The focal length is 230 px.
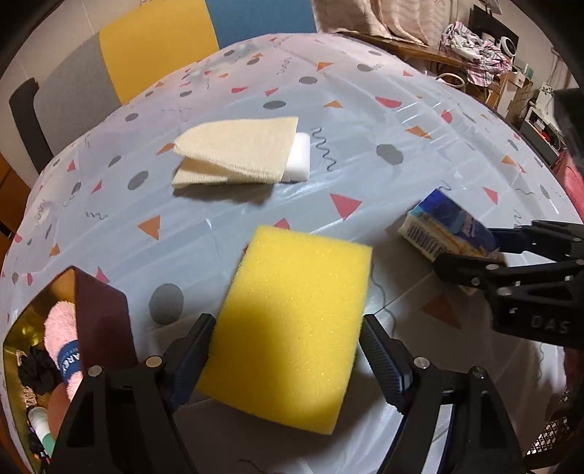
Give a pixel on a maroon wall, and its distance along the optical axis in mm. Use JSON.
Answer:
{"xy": [99, 314], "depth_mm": 104}

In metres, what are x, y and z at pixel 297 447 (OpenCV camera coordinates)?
(0.006, 0.111, 0.093)

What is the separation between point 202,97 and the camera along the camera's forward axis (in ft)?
1.112

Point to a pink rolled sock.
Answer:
[62,335]

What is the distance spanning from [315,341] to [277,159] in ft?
0.400

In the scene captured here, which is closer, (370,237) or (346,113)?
(370,237)

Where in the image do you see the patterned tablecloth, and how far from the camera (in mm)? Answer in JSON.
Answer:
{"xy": [365, 120], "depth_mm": 224}

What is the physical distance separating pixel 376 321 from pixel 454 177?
19.1 cm

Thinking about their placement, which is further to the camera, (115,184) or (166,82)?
(166,82)

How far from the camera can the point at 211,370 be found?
3.64 inches

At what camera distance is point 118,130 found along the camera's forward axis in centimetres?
29.8

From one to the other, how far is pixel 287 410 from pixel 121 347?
11.6 centimetres

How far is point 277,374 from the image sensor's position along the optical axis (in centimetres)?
9.0

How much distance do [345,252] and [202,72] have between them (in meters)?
0.615

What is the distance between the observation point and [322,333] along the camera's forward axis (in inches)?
3.89

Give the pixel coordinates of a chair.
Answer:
(153, 47)

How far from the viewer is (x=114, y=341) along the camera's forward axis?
0.354 feet

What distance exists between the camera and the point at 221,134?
168 mm

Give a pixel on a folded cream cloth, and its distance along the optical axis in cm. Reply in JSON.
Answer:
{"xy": [237, 153], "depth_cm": 15.2}

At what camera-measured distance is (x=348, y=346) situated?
95 mm

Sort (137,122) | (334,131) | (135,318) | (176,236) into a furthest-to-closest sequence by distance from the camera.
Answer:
(137,122) → (334,131) → (176,236) → (135,318)

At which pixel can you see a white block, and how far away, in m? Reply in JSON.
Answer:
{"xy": [299, 160], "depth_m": 0.170}

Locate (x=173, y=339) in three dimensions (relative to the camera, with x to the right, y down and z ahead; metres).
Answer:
(-0.076, 0.057, 0.129)
